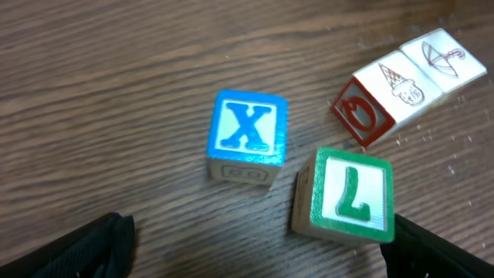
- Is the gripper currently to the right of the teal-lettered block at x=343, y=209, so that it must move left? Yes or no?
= No
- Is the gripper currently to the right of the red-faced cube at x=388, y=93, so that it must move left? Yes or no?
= No
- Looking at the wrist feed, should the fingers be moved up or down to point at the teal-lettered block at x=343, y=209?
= up
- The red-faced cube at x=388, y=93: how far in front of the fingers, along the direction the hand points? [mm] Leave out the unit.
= 36
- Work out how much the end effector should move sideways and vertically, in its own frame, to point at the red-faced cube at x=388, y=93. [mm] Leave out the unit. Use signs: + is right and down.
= [62, -42]
